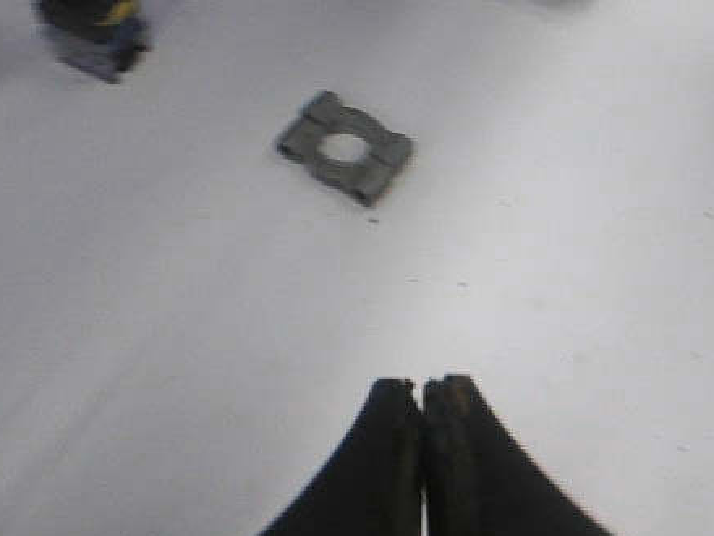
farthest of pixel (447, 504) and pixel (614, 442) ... pixel (614, 442)
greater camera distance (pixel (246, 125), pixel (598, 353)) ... pixel (246, 125)
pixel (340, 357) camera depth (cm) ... 31.6
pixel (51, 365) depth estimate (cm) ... 31.3
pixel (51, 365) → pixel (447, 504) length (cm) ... 25.2
